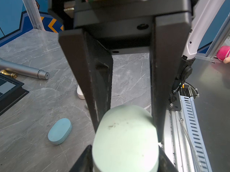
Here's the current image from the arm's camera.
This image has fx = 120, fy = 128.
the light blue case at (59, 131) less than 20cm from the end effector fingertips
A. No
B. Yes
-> A.
